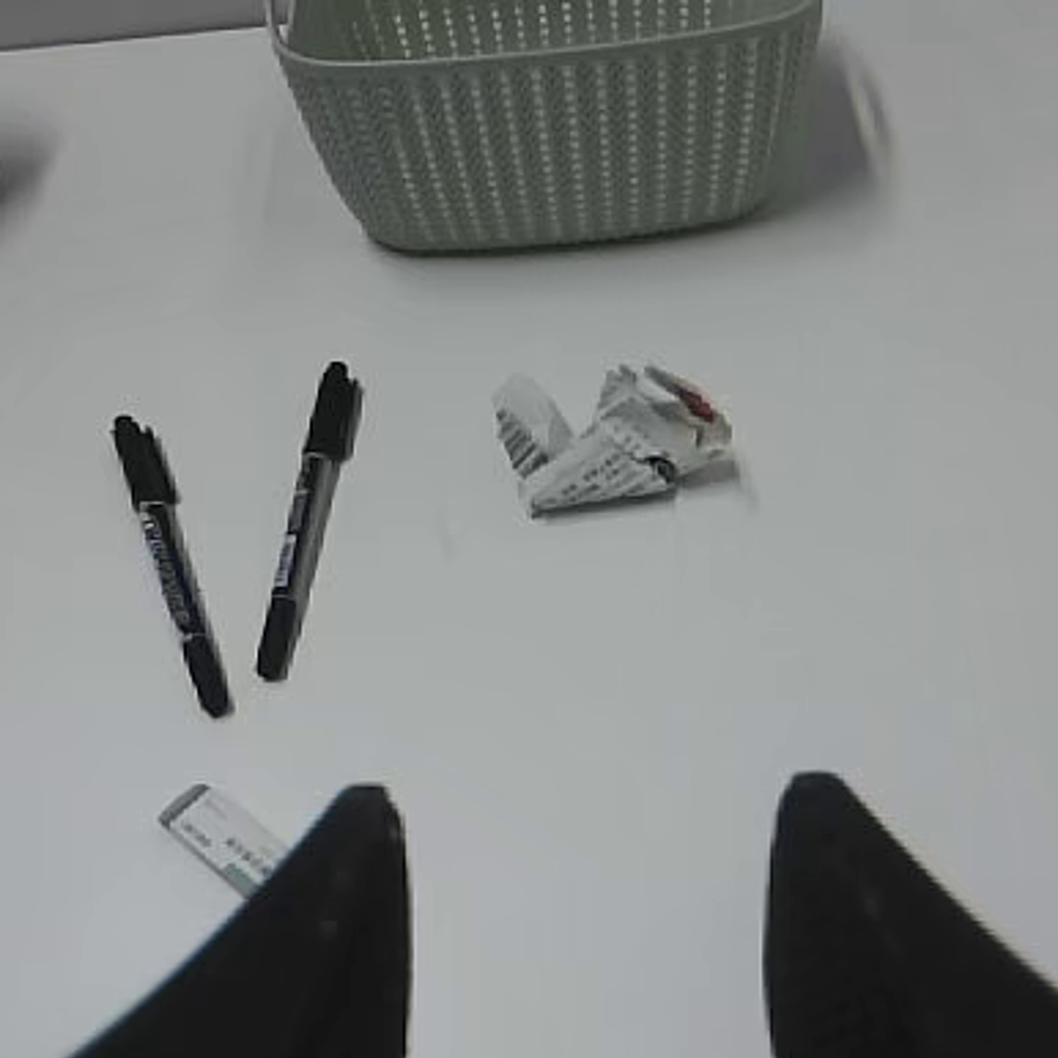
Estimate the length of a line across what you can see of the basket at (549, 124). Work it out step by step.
Actual size ≈ 17.9 cm
Opposite edges: (308, 127), (796, 127)
Apparent size = 796 − 308 = 488 px
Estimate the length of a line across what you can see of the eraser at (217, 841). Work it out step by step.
Actual size ≈ 1.8 cm
Opposite edges: (201, 861), (244, 808)
Apparent size = √((244 − 201)² + (861 − 808)²) = 68 px
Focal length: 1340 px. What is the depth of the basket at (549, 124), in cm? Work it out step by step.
Depth = focal length × actual size ÷ apparent size = 1340 × 17.9 ÷ 488 = 49.2 cm
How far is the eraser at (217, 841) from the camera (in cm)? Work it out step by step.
Depth = focal length × actual size ÷ apparent size = 1340 × 1.8 ÷ 68 = 35.5 cm
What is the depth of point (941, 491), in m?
0.44
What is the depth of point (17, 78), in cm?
64.4
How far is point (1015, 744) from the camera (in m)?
0.38
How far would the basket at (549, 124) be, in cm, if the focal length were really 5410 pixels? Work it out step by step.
Depth = focal length × actual size ÷ apparent size = 5410 × 17.9 ÷ 488 = 198.4 cm
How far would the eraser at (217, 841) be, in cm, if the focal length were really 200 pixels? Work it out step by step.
Depth = focal length × actual size ÷ apparent size = 200 × 1.8 ÷ 68 = 5.3 cm
